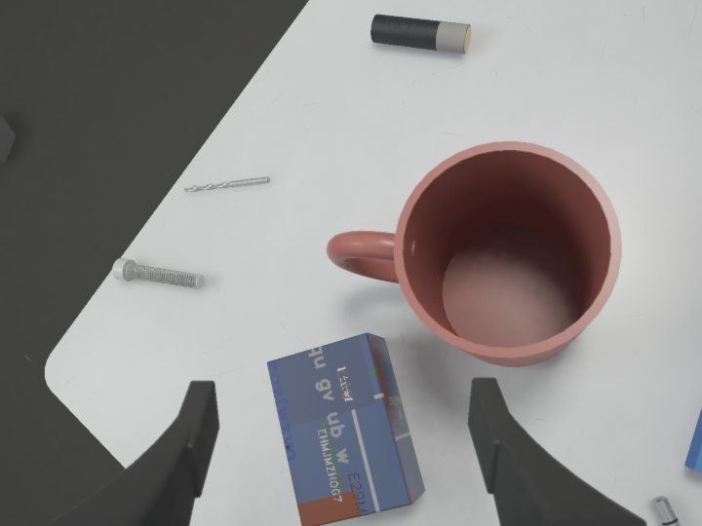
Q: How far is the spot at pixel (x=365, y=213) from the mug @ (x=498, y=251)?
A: Best guess: 2.8 inches.
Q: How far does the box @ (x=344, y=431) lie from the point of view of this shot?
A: Its depth is about 10.4 inches.
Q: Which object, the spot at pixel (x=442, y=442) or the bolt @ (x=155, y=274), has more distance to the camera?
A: I'd go with the bolt @ (x=155, y=274).
